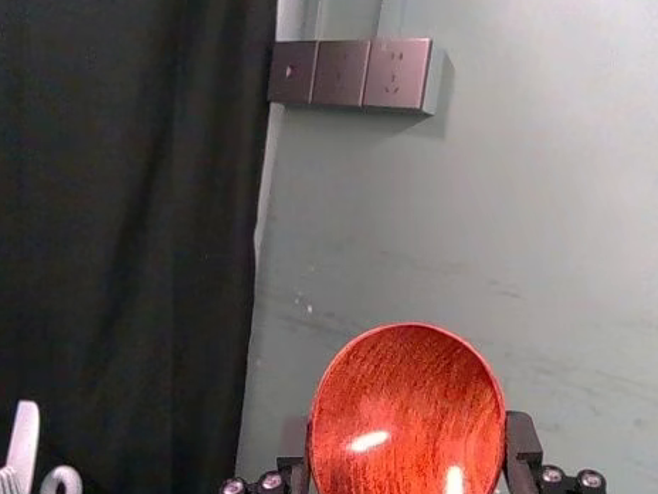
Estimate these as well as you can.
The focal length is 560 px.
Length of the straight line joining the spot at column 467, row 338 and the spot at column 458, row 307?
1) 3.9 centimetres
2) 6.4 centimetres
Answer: 1
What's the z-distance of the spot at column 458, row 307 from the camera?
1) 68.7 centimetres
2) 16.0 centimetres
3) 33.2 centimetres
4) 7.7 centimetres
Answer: 1
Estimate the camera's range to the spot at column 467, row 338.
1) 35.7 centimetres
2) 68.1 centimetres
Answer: 2
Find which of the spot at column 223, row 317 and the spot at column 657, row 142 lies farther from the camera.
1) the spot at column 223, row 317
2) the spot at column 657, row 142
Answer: 1
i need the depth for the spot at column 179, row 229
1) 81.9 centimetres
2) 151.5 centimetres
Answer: 1
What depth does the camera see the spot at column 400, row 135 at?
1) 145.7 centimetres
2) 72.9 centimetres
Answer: 2
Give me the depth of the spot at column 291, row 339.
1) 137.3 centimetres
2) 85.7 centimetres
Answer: 2
